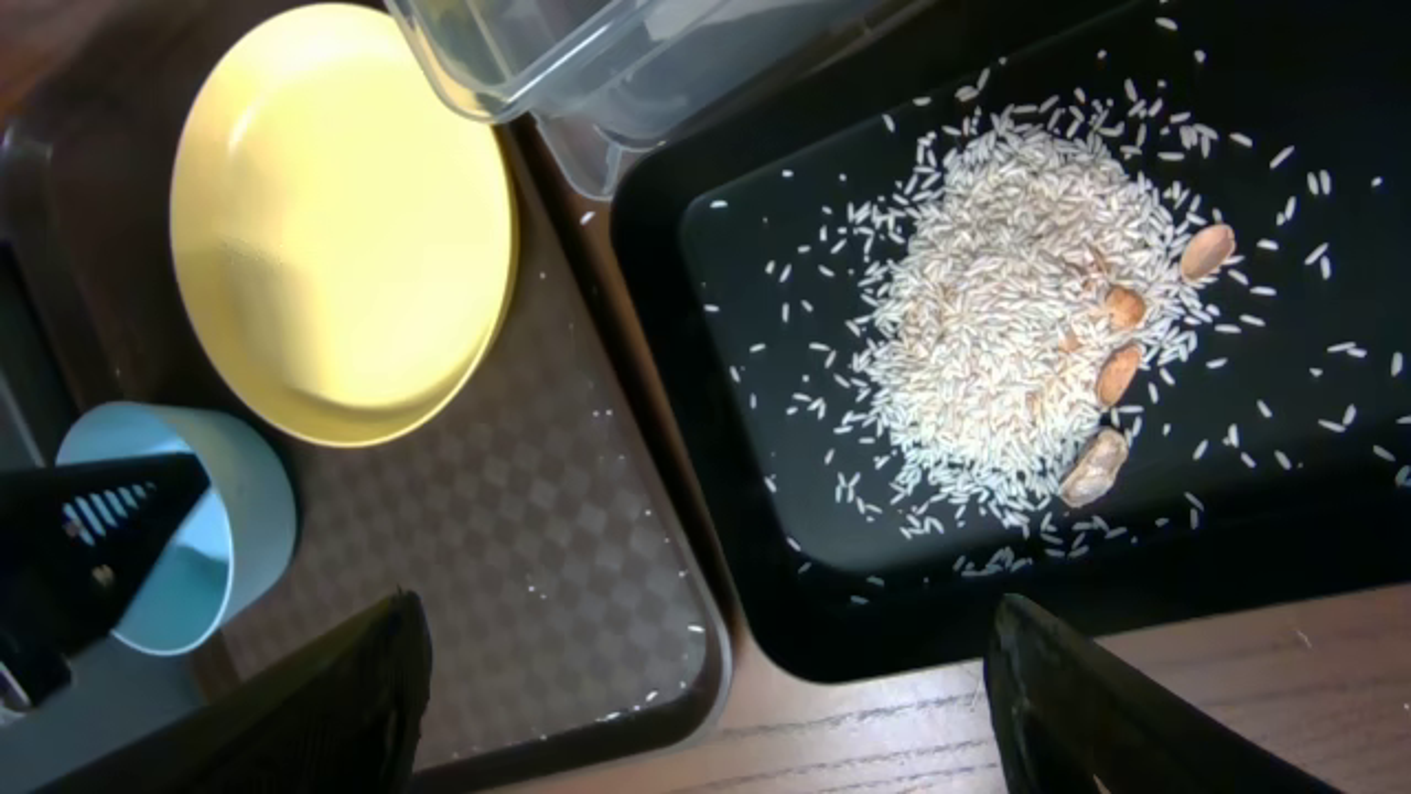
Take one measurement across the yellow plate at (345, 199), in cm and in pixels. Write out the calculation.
True size ≈ 17.9 cm
Edges: (206, 86), (466, 377)
Apparent size = sqrt((466 - 206)^2 + (377 - 86)^2) = 390 px
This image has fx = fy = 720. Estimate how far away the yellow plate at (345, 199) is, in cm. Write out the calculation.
Depth = focal length * true size / apparent size = 720 * 17.9 / 390 = 33.0 cm
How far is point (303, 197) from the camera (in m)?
0.326
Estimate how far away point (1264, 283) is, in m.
0.215
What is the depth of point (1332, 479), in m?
0.216
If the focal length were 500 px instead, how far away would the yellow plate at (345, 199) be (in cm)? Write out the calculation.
Depth = focal length * true size / apparent size = 500 * 17.9 / 390 = 22.9 cm
